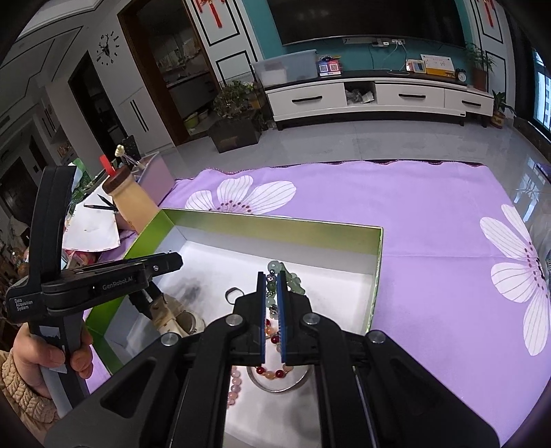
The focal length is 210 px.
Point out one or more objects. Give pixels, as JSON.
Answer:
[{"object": "small ring", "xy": [234, 293]}, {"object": "silver bangle", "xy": [296, 384]}, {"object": "pink bead bracelet", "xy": [234, 383]}]

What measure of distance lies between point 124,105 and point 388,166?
10.250 feet

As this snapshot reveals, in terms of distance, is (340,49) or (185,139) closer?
(340,49)

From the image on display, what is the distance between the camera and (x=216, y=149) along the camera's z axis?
1818mm

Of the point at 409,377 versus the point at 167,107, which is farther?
the point at 167,107

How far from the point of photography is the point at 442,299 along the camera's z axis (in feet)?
0.49

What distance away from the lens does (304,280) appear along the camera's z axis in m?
0.22

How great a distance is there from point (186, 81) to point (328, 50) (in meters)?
2.29

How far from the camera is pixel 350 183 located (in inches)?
12.14

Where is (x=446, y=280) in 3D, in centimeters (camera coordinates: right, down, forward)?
(18.2, 5.9, 16.1)

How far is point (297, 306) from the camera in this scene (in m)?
0.09

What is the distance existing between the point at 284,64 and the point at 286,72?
0.07 m

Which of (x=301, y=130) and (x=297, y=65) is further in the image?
(x=301, y=130)

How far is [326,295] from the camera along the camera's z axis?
0.20 meters

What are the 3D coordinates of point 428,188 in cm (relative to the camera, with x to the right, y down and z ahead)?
(23.3, -5.3, 25.1)

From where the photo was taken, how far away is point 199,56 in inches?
108.86

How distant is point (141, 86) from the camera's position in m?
1.77

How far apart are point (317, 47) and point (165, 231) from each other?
1868mm
